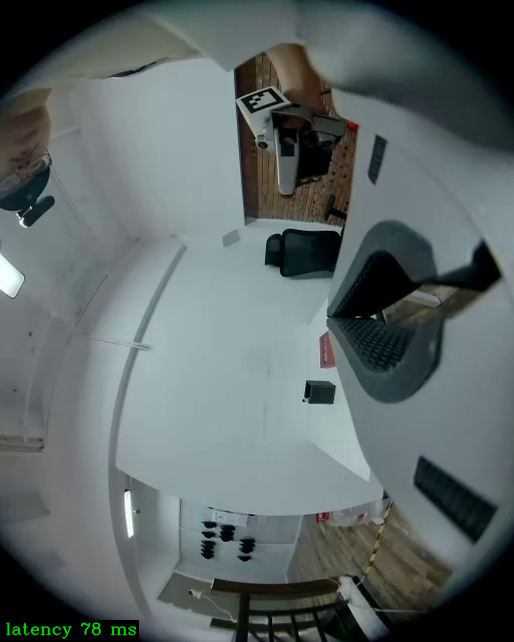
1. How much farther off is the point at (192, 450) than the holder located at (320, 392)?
About 138 millimeters further away.
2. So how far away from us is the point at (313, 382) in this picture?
The point at (313, 382) sits about 672 millimeters away.
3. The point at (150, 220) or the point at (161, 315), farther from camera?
The point at (150, 220) is the more distant one.
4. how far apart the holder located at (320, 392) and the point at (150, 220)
It comes to 2371 millimeters.
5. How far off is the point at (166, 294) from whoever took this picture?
Somewhere near 1289 millimeters.
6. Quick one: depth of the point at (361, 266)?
67 millimeters or so.
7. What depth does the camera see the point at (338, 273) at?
Close to 93 millimeters.
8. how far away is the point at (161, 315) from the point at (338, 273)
Roughly 1393 millimeters in a straight line.
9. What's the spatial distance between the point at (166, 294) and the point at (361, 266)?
The distance is about 1520 millimeters.
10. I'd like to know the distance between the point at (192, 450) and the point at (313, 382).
Just about 848 millimeters.
